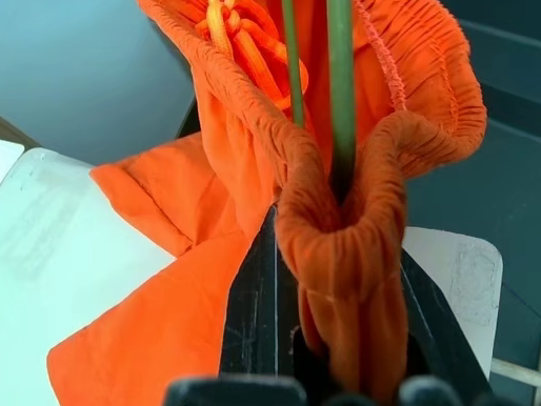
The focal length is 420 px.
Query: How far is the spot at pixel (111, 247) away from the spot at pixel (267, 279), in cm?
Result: 30.8
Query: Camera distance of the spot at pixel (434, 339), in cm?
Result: 6.3
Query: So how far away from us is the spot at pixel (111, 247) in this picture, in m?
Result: 0.346
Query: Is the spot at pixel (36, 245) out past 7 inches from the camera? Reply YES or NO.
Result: YES
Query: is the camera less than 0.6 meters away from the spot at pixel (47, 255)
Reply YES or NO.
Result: YES
